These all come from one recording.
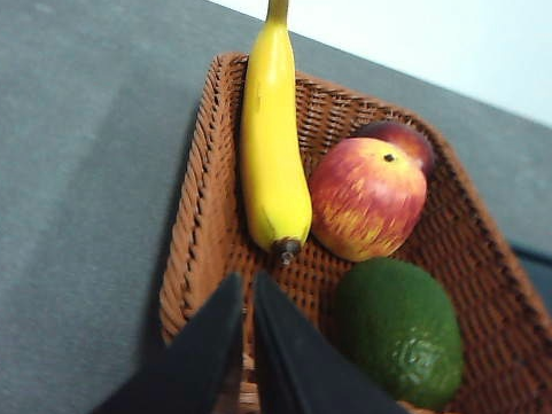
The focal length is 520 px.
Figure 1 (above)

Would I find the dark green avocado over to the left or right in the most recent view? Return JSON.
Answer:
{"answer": "right"}
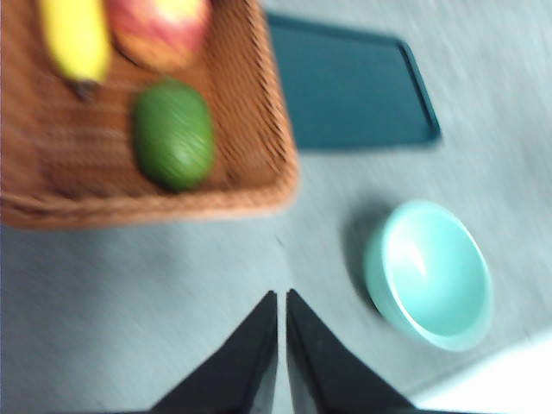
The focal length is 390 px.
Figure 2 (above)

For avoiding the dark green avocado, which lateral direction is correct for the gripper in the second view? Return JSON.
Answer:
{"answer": "right"}
